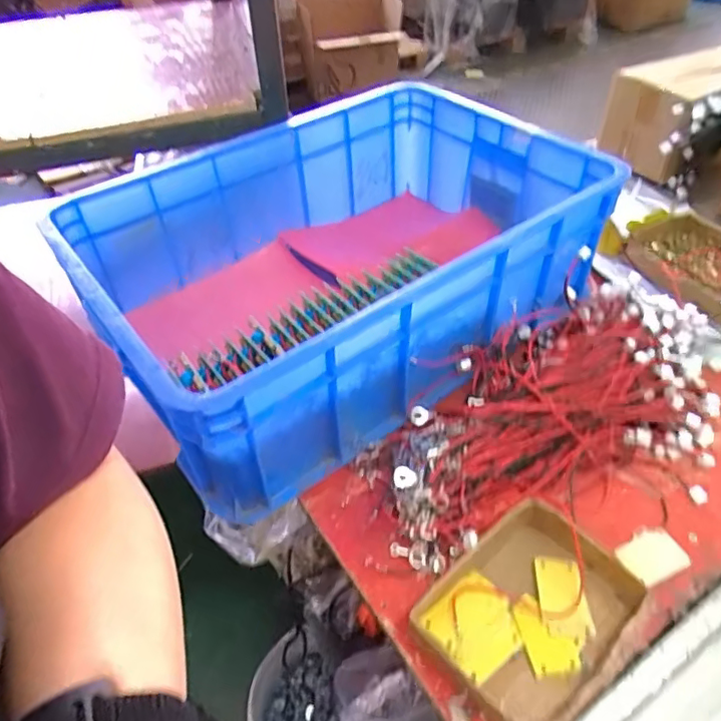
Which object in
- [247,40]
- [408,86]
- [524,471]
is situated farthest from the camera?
[247,40]

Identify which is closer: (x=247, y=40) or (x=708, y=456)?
(x=708, y=456)

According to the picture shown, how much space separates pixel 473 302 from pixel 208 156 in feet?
1.347

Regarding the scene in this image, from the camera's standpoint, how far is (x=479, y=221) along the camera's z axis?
36.42 inches

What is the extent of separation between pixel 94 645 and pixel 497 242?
0.498m

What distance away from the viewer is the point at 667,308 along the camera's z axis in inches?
29.38

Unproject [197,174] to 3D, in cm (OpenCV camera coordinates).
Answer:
(-22.1, -25.1, 77.9)

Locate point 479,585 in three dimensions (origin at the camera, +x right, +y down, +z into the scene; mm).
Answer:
(110, 207, 534)

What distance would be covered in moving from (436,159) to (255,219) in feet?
1.094

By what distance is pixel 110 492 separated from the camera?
0.288 metres

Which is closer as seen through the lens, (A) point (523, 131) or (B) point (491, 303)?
(B) point (491, 303)

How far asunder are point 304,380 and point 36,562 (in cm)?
30.0

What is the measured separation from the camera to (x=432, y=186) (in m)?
1.043

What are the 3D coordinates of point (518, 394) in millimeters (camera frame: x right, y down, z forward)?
(176, 38, 640)

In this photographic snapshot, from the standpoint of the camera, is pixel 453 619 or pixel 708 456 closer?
pixel 453 619

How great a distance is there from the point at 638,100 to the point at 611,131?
99 mm

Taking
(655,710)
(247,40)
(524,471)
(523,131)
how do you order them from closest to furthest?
(655,710), (524,471), (523,131), (247,40)

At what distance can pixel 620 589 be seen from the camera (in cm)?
52.1

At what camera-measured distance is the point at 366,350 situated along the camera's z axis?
0.564 metres

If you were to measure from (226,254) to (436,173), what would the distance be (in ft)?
1.303

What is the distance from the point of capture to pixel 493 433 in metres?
0.614

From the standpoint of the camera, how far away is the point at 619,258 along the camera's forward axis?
0.888 meters

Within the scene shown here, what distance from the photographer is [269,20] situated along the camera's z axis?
0.787m
